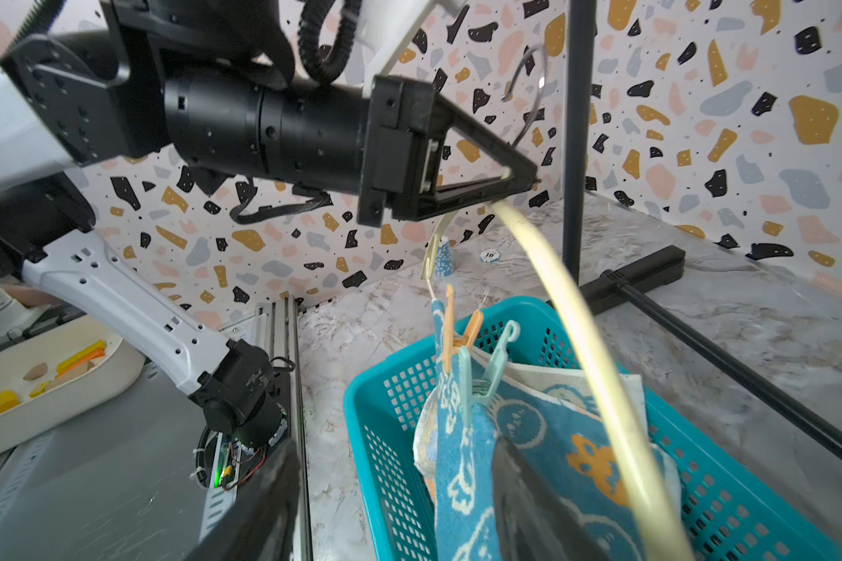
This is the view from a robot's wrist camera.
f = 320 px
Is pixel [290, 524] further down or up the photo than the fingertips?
Down.
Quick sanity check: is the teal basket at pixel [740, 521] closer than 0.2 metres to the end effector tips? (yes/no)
No.
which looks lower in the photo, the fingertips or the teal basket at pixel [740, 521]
The teal basket at pixel [740, 521].
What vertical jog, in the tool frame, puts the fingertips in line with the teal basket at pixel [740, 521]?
Down: 0.162 metres.
